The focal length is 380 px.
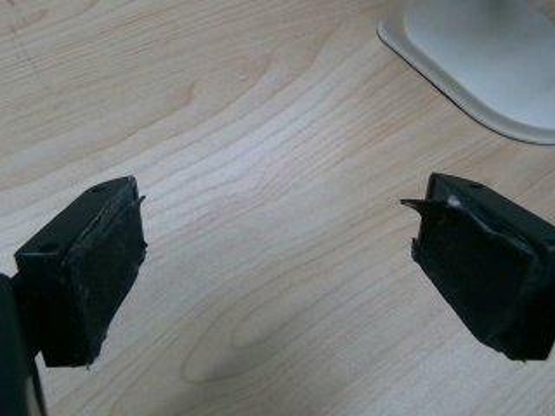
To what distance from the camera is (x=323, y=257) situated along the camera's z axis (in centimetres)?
17.1

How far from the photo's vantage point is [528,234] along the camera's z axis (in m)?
0.07

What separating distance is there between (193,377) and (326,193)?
102mm

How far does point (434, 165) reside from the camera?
20.4cm

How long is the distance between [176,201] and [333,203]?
7.6 centimetres

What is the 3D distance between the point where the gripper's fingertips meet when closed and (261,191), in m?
0.08

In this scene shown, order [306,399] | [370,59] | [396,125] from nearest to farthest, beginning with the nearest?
[306,399], [396,125], [370,59]

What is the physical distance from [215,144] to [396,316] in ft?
0.39

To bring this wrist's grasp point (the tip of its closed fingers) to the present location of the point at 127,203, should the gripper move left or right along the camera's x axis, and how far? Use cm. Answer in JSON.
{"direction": "left", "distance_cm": 3.8}

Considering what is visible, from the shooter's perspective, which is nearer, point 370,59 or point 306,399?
point 306,399

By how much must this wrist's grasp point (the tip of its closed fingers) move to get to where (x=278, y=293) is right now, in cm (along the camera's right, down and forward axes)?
(0.1, 4.1, 5.2)

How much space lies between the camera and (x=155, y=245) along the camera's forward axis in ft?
0.54

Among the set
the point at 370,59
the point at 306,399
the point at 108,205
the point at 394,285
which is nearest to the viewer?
the point at 108,205

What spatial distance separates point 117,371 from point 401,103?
0.20 metres

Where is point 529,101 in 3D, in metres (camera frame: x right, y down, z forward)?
(0.143, -0.061, 0.221)

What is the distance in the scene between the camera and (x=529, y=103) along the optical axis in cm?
22.0

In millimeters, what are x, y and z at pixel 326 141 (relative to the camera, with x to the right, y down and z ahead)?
(26, -36, 203)

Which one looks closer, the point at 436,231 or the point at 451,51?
the point at 436,231

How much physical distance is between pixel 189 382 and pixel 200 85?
15.3 cm

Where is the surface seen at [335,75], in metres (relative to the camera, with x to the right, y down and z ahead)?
(0.034, -0.080, 0.228)

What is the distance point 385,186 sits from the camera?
19.4 cm

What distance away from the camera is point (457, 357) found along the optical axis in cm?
15.7

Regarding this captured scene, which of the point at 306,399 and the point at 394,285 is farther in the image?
the point at 394,285

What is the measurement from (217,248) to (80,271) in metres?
0.10

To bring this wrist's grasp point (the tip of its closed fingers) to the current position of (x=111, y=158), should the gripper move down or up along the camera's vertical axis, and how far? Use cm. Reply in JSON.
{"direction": "up", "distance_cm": 2.0}

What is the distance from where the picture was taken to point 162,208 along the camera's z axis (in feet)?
0.56

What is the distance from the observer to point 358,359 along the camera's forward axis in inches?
5.96
